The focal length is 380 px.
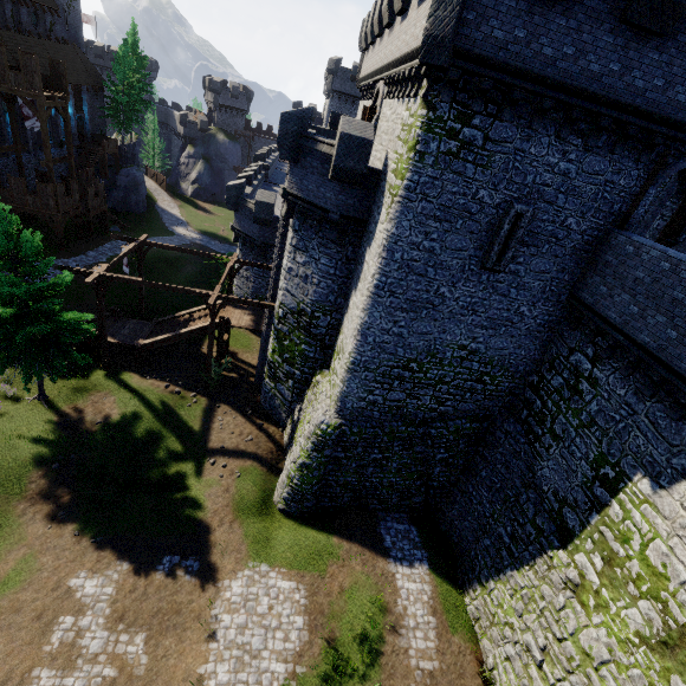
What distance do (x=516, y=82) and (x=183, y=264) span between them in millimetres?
37010

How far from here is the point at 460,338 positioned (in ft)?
51.6

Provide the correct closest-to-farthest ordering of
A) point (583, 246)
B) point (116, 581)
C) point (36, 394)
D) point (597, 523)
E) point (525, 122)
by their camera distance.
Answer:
1. point (525, 122)
2. point (597, 523)
3. point (583, 246)
4. point (116, 581)
5. point (36, 394)

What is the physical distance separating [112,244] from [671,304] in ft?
134

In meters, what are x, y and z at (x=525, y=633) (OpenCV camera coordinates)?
(6.71, 10.63, 13.96)

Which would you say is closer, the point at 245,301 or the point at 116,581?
the point at 116,581

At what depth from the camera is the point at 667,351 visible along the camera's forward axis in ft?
35.3

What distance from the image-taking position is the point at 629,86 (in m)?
10.8

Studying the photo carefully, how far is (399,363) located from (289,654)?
11.7m

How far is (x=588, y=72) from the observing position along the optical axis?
34.7 feet

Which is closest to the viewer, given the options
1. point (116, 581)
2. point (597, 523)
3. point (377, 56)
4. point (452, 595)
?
point (597, 523)

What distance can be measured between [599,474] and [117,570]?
1869cm

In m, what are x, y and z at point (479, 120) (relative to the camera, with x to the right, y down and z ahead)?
(4.18, -6.82, 11.46)

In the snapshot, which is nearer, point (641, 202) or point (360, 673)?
point (641, 202)

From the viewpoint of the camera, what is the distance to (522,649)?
1388 cm

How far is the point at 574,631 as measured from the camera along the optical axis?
12.5m

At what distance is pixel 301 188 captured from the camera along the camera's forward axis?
56.5 feet

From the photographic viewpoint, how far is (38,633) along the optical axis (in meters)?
13.5

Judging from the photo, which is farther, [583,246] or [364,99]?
[364,99]

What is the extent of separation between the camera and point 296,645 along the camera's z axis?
567 inches

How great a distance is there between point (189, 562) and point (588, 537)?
15.5m

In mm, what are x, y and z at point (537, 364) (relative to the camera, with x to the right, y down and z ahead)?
(8582, 943, 16650)

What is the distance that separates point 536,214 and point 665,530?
10275 millimetres
